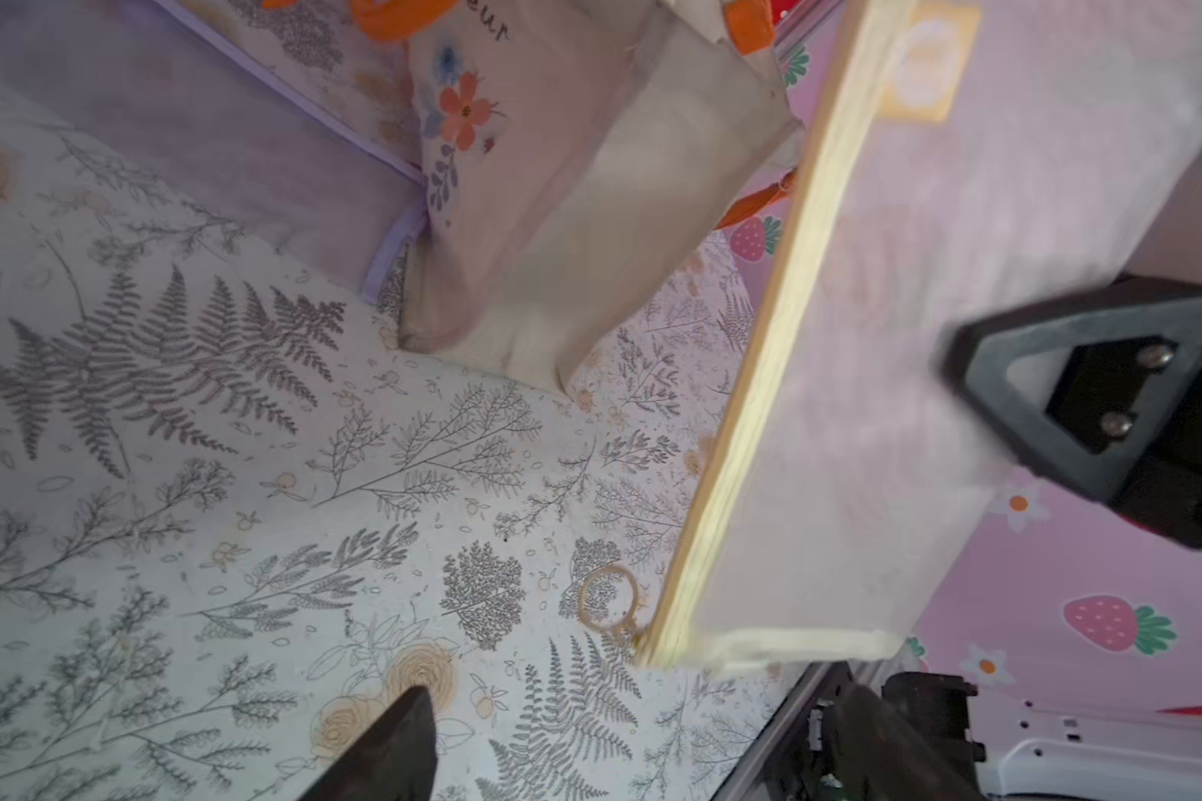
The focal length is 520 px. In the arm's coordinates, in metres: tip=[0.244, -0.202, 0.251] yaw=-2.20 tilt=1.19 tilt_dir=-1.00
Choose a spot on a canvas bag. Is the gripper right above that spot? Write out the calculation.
Canvas bag: at (603, 173)
Going straight down, the gripper lands at: (307, 744)
Offset right in the image ≈ 0.023 m
Offset up in the image ≈ 0.240 m
Image right, in the arm's axes = (cos(yaw), sin(yaw)) = (cos(-2.20), sin(-2.20)) = (-0.589, -0.808)
Image up, in the arm's axes = (-sin(yaw), cos(yaw)) = (0.808, -0.589)
Move = offset right × image right + offset up × image up = 0.023 × (-0.589, -0.808) + 0.240 × (0.808, -0.589) = (0.180, -0.160) m
Target = tip + move = (0.244, -0.202) + (0.180, -0.160) = (0.424, -0.362) m
Length of the move = √(0.180² + (-0.160)²) = 0.241 m
Lined up (within 0.02 m)? 0.241 ≥ 0.02, so no
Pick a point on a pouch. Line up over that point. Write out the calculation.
Pouch: at (883, 292)
Going straight down, the gripper lands at: (307, 744)
Offset right in the image ≈ 0.040 m
Offset up in the image ≈ 0.089 m
Image right, in the arm's axes = (cos(yaw), sin(yaw)) = (cos(-2.20), sin(-2.20)) = (-0.589, -0.808)
Image up, in the arm's axes = (-sin(yaw), cos(yaw)) = (0.808, -0.589)
Move = offset right × image right + offset up × image up = 0.040 × (-0.589, -0.808) + 0.089 × (0.808, -0.589) = (0.048, -0.085) m
Target = tip + move = (0.244, -0.202) + (0.048, -0.085) = (0.292, -0.287) m
Length of the move = √(0.048² + (-0.085)²) = 0.098 m
Lined up before moving (within 0.02 m)? 0.098 ≥ 0.02, so no
